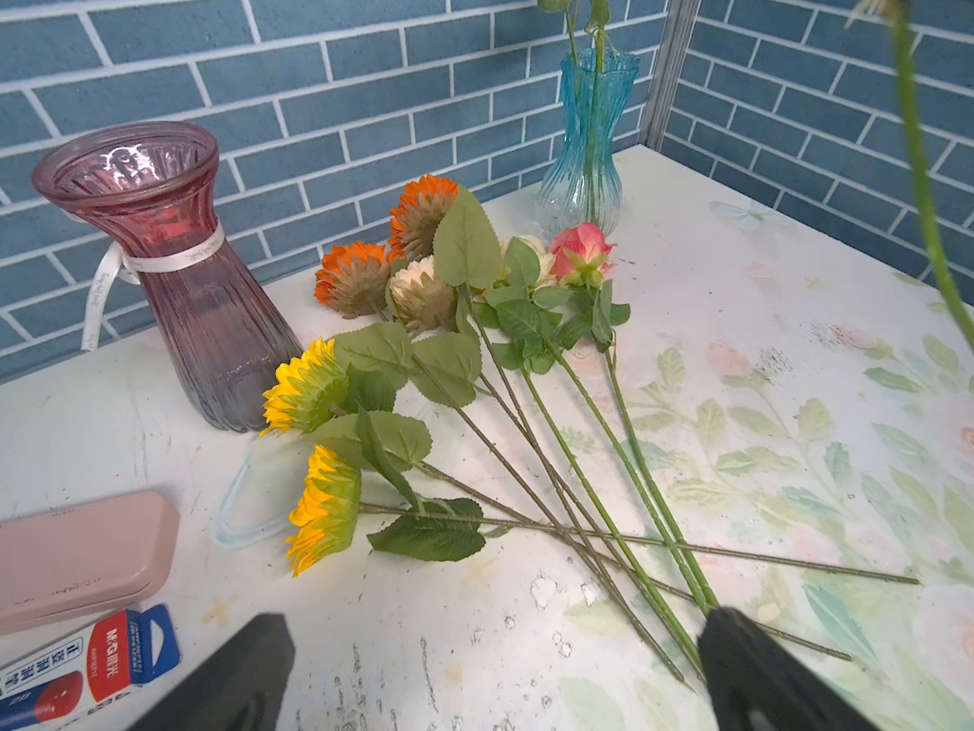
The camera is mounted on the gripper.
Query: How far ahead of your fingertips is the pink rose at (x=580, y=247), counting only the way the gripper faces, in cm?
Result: 43.5 centimeters more.
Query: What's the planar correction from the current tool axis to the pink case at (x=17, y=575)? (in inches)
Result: Move 12.6 inches left and 6.2 inches down.
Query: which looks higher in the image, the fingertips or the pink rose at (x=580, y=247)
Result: The pink rose at (x=580, y=247) is higher in the image.
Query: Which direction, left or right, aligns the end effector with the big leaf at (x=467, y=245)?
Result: Left.
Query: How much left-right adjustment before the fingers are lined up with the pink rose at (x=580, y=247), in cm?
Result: That's 9.7 centimeters right.
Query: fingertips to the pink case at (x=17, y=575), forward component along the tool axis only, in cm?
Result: 14.1 centimeters in the pointing direction.
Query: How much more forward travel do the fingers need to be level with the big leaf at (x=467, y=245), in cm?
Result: 35.9 centimeters ahead.
